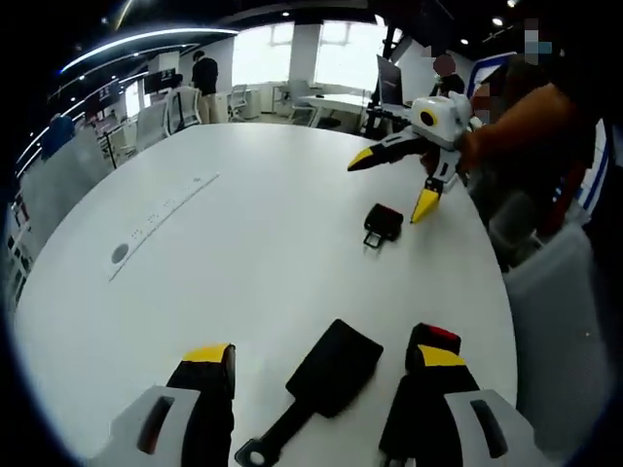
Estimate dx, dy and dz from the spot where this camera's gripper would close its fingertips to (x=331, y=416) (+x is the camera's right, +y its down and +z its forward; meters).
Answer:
(0.005, 0.076, 0.008)

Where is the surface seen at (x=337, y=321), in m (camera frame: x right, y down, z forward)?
(0.014, 0.063, 0.168)

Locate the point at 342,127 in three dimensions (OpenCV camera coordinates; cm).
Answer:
(25.1, -143.7, 214.3)

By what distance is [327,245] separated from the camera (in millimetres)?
266

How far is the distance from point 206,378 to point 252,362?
10.9 cm

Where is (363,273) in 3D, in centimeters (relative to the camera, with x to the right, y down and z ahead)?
(5.1, 3.0, 24.1)

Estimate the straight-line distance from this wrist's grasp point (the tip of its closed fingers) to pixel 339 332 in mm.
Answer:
48

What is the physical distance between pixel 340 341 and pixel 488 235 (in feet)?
1.32

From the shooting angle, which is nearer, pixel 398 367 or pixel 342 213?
pixel 398 367

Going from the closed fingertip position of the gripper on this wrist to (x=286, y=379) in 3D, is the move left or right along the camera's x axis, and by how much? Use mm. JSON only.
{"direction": "left", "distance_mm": 34}

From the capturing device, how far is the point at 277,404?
13.6 centimetres

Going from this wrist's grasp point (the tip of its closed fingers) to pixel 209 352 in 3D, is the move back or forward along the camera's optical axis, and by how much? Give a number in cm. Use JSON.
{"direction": "back", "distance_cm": 3.2}

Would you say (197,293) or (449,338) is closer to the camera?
(449,338)

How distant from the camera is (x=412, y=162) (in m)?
0.53

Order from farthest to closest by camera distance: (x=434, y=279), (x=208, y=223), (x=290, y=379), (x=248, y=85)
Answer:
(x=248, y=85) > (x=208, y=223) > (x=434, y=279) > (x=290, y=379)

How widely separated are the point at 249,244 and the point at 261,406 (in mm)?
189

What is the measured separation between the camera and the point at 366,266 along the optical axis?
250 millimetres

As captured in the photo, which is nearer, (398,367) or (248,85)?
(398,367)

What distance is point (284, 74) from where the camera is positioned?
306.2 cm

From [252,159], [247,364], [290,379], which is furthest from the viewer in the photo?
[252,159]

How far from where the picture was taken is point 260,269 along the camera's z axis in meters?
0.23

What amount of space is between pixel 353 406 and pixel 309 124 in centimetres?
224.7

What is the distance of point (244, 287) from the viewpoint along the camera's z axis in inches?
8.33

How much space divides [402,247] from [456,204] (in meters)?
0.25

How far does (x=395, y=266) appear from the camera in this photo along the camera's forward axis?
0.25 m

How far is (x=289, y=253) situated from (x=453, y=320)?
0.22 m

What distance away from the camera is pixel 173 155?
1.518ft
